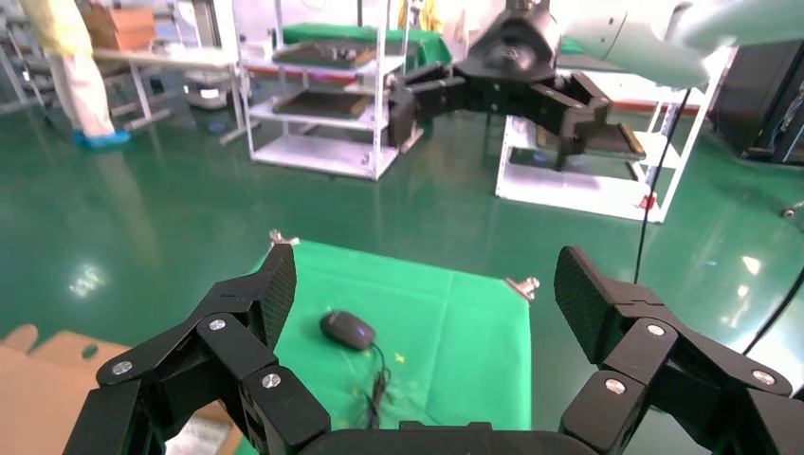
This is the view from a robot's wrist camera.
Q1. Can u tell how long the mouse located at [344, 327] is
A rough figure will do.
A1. 10 centimetres

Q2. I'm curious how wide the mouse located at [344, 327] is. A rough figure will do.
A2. 5 centimetres

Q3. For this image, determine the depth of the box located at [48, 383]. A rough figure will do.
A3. 64 centimetres

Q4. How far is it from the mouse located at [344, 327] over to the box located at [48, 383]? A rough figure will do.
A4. 47 centimetres

